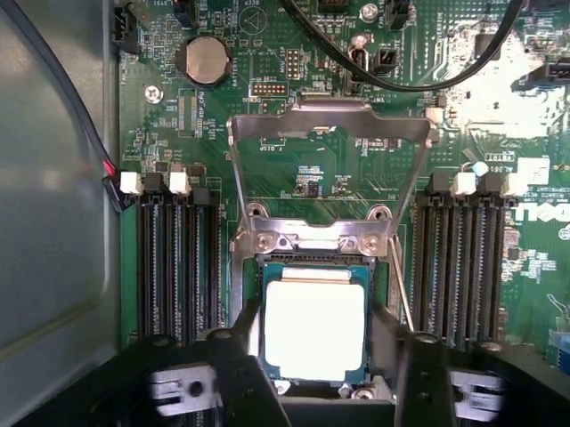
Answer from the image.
**Estimate how far pixel (216, 287) lies from pixel (499, 27) in the physical scene. Answer in inches.**
6.7in

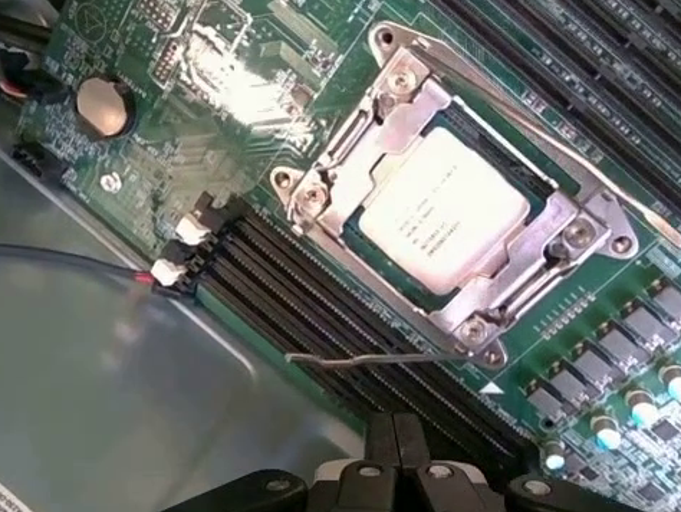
**Estimate how far pixel (642, 305) lies from pixel (430, 320) in the physical scene. Answer in inches.**
2.6in

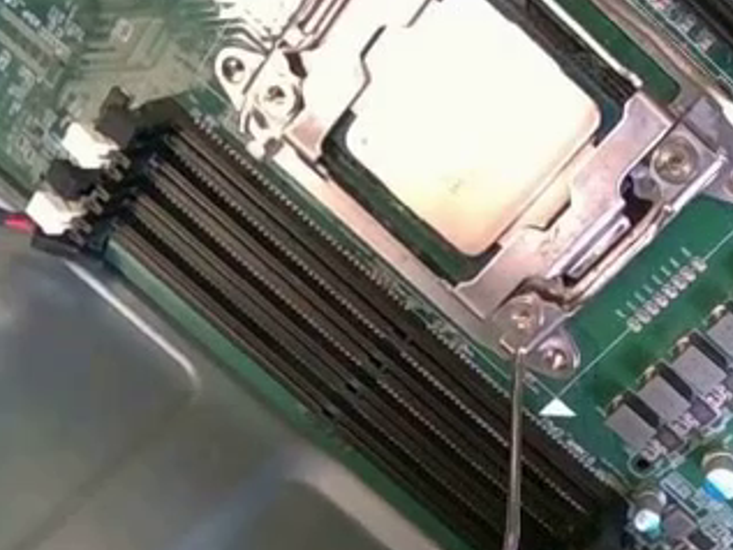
**Estimate how far pixel (232, 380) lies from pixel (248, 160) in the physical scene. Answer in inches.**
2.2in

